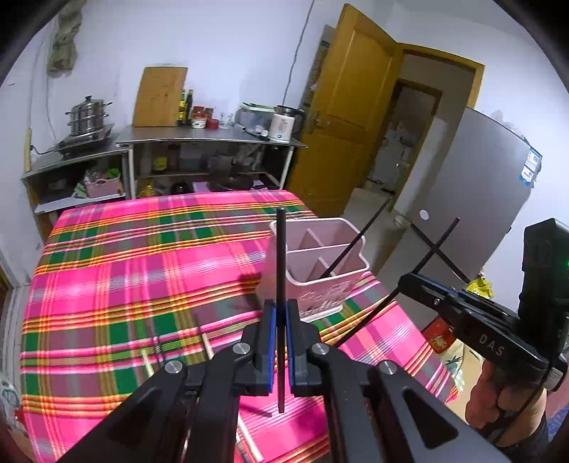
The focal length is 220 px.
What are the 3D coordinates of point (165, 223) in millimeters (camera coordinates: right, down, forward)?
(-273, -60, 459)

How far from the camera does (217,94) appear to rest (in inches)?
48.64

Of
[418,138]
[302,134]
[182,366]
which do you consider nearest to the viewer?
[182,366]

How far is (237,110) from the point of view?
1.396 m

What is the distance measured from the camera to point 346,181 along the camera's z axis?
6.586 ft

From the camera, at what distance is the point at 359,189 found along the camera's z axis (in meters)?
3.289

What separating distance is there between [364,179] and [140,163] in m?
3.207

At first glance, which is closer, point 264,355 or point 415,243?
point 264,355

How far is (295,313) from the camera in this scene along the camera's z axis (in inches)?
4.09

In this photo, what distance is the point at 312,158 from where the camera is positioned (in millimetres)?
1596

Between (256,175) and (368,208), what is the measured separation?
1.757 m

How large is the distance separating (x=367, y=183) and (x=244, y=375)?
382.6 centimetres

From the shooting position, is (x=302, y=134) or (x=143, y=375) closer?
(x=143, y=375)

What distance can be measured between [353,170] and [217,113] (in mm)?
1335

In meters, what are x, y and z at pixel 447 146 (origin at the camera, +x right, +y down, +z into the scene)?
(2.087, -1.291, 1.935)

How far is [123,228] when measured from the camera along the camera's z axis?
407 millimetres

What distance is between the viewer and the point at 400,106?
263.8cm

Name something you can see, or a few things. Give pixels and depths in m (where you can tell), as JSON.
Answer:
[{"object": "grey fridge", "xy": [473, 199]}, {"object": "steel counter", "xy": [213, 137], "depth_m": 1.076}, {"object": "yellow door", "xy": [349, 118], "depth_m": 1.486}, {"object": "pink divided utensil holder", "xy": [317, 272], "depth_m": 0.339}, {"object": "pale stick", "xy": [207, 346], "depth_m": 0.280}]
